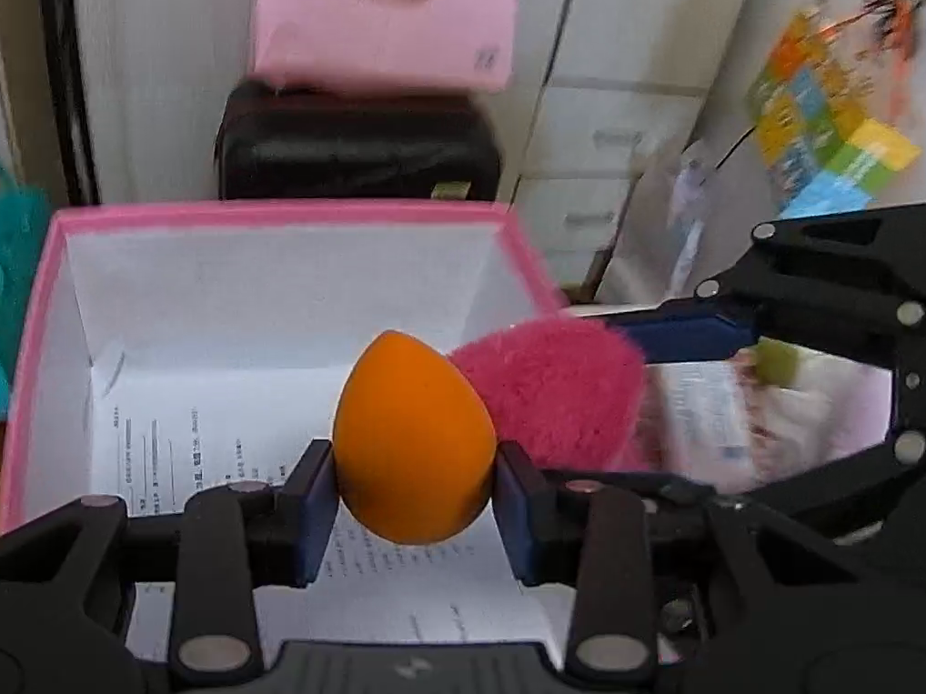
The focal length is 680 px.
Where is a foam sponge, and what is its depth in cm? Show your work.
Position in the image: (413, 438)
Edges: (388, 540), (439, 353)
Size in the image = √((439 - 388)² + (540 - 353)²) = 194 px
Actual size ≈ 4.2 cm
Depth = focal length × actual size / size in the image = 680 × 4.2 / 194 = 14.7 cm
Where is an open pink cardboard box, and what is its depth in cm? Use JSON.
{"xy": [38, 320], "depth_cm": 22.6}
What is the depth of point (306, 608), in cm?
26.8
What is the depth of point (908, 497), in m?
0.104
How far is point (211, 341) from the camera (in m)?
0.328
